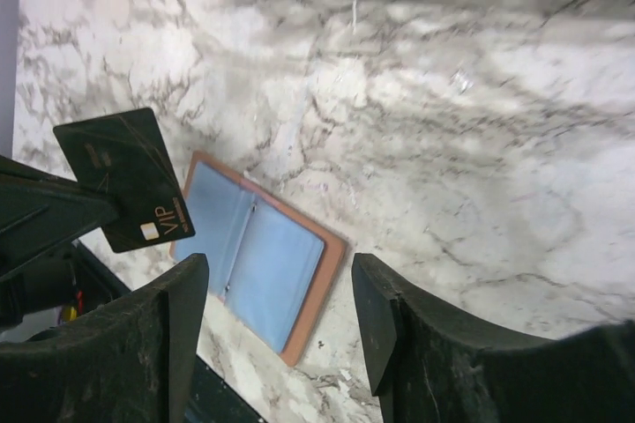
Query: Relative to the gripper, is the black VIP card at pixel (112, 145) on the left? Answer in JSON.
Result: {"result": true}
Query: How far into the scene is the black VIP card, counting from the camera, in inches? Answer in JSON.
Result: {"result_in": 8.2}
